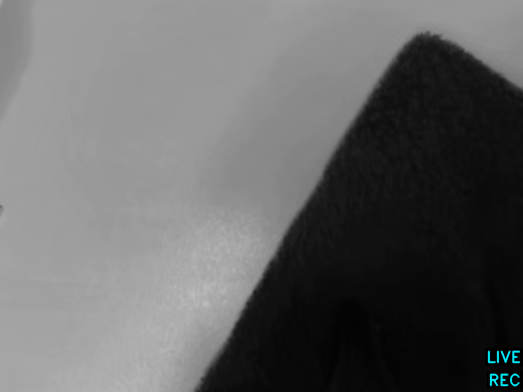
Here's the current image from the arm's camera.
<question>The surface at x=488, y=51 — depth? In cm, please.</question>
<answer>It's about 13.2 centimeters away.</answer>
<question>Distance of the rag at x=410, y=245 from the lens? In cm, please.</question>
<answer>12.3 centimeters, roughly.</answer>
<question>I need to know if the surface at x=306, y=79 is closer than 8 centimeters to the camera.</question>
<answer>no</answer>
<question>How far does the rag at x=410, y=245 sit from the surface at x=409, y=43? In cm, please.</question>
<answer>That's roughly 5.3 centimeters.</answer>
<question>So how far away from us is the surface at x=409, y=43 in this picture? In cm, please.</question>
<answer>The surface at x=409, y=43 sits about 13.0 centimeters away.</answer>
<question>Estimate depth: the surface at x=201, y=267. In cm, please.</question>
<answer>Approximately 12.9 centimeters.</answer>
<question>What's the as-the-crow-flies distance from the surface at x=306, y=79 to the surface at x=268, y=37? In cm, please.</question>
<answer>Roughly 1.5 centimeters in a straight line.</answer>
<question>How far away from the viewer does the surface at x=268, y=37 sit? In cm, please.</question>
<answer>About 12.9 centimeters from the camera.</answer>
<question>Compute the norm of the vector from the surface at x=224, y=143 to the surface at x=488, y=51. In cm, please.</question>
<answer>Roughly 7.4 centimeters.</answer>
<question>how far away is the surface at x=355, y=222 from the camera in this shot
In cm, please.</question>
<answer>It's roughly 12.4 centimeters from the lens.</answer>
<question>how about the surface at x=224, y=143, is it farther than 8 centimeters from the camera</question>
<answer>yes</answer>
